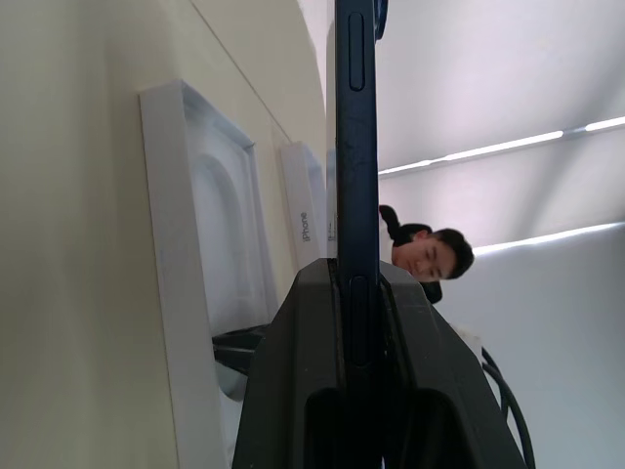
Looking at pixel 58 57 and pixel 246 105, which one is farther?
pixel 246 105

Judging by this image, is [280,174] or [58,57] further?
[280,174]

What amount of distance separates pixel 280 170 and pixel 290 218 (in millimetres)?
56

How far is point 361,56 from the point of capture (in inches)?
3.24

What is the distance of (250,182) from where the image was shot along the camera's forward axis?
30.0 cm

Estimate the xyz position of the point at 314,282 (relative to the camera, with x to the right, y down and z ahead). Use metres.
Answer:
(0.001, 0.009, 0.078)

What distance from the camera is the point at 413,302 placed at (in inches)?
2.84

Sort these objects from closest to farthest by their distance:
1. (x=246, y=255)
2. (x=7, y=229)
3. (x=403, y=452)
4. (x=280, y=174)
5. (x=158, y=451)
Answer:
(x=403, y=452) < (x=7, y=229) < (x=158, y=451) < (x=246, y=255) < (x=280, y=174)

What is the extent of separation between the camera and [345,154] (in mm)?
78

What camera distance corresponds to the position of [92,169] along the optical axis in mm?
161

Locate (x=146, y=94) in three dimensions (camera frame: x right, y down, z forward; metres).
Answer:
(-0.084, -0.073, 0.193)

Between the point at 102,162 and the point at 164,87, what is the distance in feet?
0.179

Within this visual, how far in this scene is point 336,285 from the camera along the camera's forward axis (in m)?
0.077

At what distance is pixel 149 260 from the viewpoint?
0.601 ft

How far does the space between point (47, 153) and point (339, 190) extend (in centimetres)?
12.3

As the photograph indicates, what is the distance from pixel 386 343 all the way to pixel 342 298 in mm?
12

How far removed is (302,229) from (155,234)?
248mm

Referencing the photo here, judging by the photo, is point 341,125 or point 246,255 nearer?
point 341,125

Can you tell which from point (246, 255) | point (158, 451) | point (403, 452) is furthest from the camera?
point (246, 255)

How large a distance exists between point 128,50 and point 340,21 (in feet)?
0.528

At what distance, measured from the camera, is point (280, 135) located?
0.469 metres

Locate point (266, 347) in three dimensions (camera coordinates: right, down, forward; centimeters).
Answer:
(-0.8, 1.9, 6.5)

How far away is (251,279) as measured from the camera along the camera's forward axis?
0.903 ft
